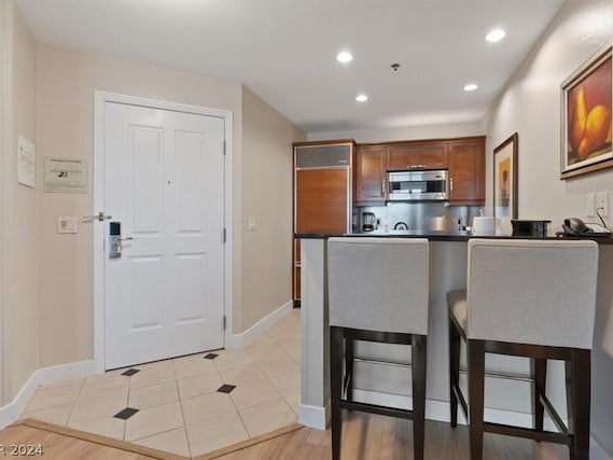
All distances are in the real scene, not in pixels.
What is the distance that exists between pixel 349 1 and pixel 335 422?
2.19 m

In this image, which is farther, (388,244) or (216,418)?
(216,418)

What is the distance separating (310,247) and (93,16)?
1927mm

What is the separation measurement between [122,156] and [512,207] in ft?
10.3

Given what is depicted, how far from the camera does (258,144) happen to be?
10.9ft

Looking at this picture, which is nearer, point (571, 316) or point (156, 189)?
point (571, 316)

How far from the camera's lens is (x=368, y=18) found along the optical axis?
1.99 metres

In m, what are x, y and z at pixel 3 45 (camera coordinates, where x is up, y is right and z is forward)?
(1.00, -1.64, 1.85)

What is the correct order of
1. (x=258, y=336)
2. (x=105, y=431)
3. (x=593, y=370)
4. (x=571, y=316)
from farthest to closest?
(x=258, y=336) → (x=105, y=431) → (x=593, y=370) → (x=571, y=316)

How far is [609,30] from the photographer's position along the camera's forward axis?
4.45ft

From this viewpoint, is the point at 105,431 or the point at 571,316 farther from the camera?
the point at 105,431

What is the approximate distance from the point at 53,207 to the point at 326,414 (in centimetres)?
226

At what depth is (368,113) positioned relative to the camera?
3.80 m

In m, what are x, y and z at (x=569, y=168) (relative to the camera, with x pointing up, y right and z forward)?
(0.33, 1.40, 1.66)

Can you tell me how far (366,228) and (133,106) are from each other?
3.07 m

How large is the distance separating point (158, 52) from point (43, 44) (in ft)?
2.39

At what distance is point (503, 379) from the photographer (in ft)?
5.47

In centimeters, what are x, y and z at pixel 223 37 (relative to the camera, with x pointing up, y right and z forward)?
(130, -55, 222)

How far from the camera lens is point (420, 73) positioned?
8.92 feet

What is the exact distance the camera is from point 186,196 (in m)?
2.75

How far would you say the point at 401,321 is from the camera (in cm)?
135

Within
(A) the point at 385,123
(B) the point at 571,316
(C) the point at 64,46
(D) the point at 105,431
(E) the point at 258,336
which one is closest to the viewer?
(B) the point at 571,316

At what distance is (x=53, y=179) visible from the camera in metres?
2.32
